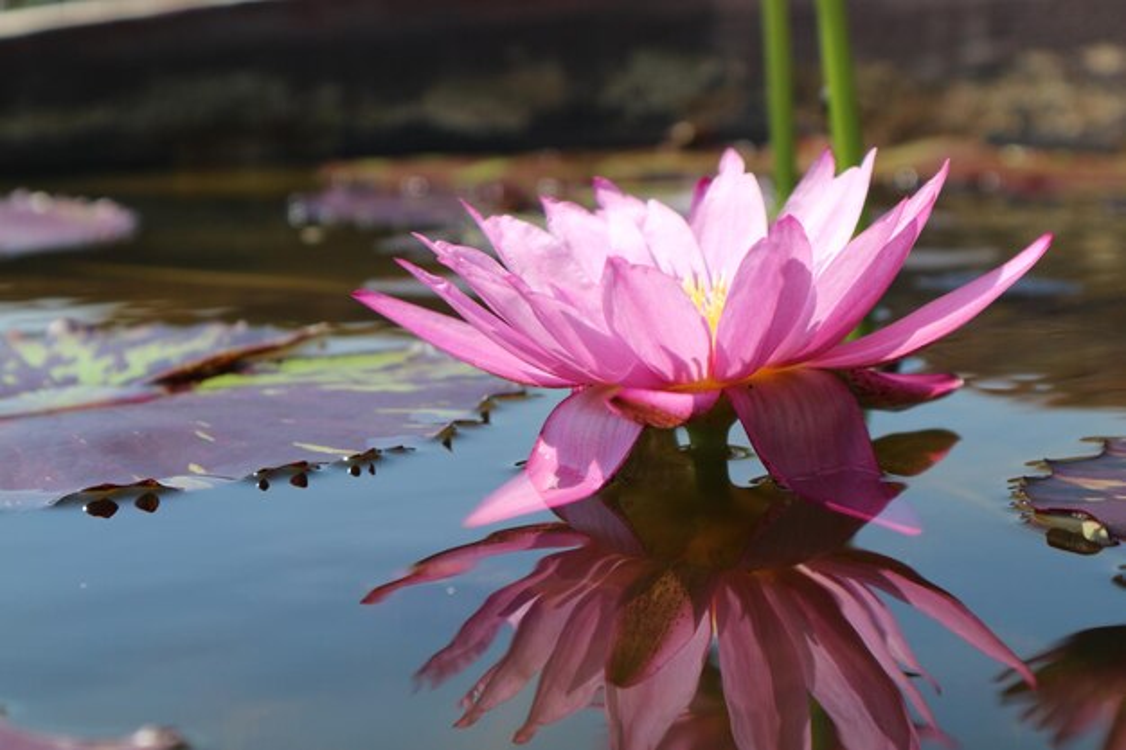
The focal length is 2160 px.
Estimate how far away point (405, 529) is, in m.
0.444
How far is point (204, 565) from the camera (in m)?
0.427
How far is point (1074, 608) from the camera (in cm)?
38.7
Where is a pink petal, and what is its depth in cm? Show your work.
Location: (932, 317)
Endpoints: (813, 366), (1051, 240)
Size in pixels = √((1051 - 813)² + (366 - 240)²) = 269 px
True size ≈ 5.6 cm
Depth = focal length × true size / size in pixels = 2160 × 5.6 / 269 = 45.0 cm
